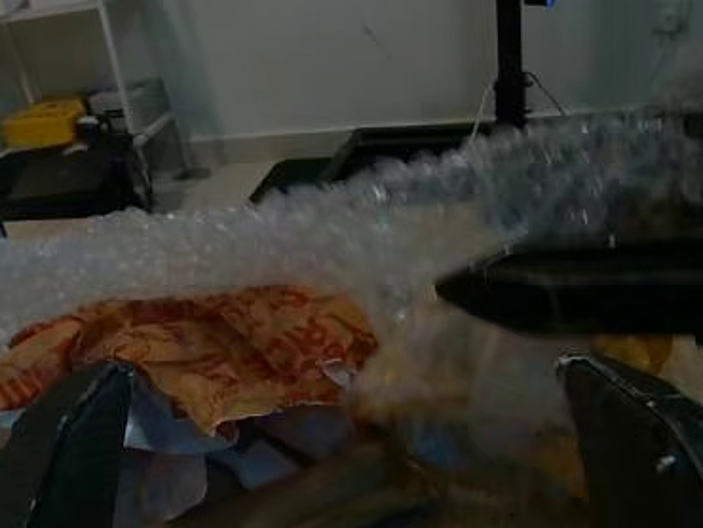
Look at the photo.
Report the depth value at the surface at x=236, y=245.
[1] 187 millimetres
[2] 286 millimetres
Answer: [2]
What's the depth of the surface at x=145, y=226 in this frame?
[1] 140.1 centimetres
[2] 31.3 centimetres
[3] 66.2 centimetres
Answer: [2]
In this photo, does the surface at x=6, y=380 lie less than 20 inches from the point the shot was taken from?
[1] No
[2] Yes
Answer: [2]
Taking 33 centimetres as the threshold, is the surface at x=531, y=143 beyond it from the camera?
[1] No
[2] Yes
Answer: [1]
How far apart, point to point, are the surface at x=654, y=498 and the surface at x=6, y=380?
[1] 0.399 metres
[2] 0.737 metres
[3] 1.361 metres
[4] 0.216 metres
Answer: [4]
